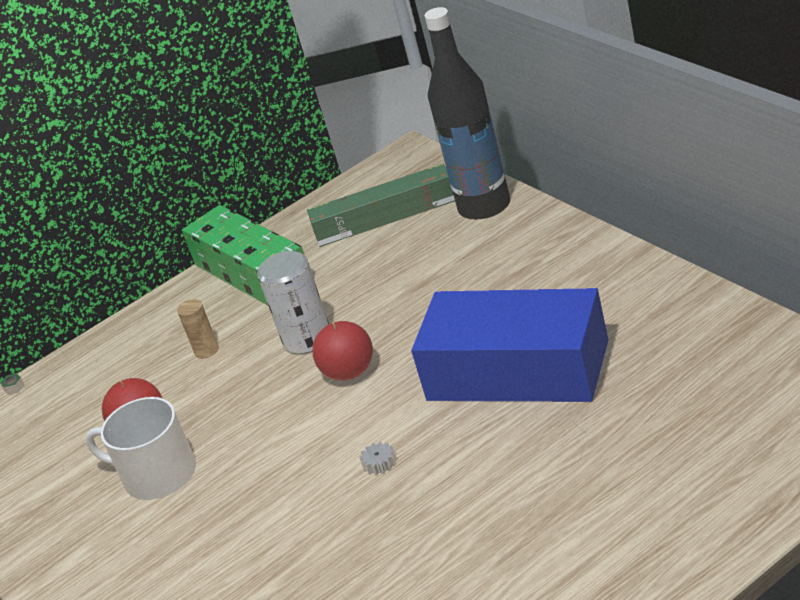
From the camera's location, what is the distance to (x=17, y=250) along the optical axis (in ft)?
8.081

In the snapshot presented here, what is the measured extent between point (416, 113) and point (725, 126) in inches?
61.60

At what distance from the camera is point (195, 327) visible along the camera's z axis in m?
2.088

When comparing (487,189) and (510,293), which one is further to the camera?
(487,189)

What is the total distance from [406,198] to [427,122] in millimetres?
1189

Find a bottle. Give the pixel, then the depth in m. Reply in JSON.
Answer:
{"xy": [464, 126], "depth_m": 2.133}

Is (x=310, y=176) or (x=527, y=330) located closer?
(x=527, y=330)

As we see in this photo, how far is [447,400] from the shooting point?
1931 mm

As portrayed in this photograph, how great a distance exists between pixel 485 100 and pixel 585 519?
65.6 centimetres

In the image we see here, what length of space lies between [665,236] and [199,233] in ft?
2.101

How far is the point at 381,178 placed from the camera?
2.367m

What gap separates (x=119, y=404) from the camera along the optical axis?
77.71 inches

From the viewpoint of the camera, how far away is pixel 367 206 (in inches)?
88.30

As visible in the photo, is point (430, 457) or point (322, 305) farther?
point (322, 305)

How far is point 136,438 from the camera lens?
6.457ft

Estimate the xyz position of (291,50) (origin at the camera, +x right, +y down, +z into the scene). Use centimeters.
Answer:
(-17.7, -40.7, 263.2)

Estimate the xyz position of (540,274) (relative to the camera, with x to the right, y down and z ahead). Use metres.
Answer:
(0.182, -0.033, 2.089)

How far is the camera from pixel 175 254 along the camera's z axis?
264.1cm

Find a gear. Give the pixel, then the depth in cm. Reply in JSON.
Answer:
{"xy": [378, 458], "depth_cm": 185.8}
